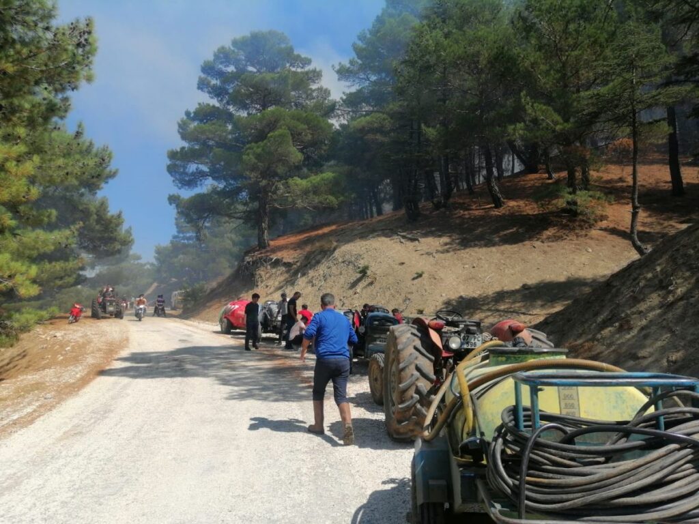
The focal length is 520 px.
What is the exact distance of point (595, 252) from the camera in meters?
19.7

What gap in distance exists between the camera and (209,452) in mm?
5543

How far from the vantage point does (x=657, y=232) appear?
20016mm

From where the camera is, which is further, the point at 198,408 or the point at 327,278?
the point at 327,278

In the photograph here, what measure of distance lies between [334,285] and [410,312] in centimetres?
745

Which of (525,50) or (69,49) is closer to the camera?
(69,49)

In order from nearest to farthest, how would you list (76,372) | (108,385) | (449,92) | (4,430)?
(4,430) → (108,385) → (76,372) → (449,92)

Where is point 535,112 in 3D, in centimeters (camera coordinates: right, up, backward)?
(648, 522, -1816)

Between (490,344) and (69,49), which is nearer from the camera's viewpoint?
(490,344)

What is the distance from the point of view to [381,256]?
1059 inches

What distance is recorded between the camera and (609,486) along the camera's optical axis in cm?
216

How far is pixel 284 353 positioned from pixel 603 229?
14.3 metres

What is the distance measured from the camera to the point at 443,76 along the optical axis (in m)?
24.2

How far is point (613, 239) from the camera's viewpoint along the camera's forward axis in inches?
803

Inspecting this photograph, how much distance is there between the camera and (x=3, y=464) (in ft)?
17.4

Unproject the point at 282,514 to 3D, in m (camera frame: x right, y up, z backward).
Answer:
(-0.52, -1.94, -4.00)

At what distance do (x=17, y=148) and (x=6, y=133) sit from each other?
0.94m

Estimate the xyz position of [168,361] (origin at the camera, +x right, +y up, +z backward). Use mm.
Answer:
(-4547, -2519, -13117)

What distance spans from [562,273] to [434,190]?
17482 mm

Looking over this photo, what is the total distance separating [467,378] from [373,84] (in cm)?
3825

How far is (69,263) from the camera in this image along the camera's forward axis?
50.7ft

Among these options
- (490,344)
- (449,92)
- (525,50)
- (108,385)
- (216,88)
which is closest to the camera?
(490,344)

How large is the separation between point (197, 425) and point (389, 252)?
814 inches
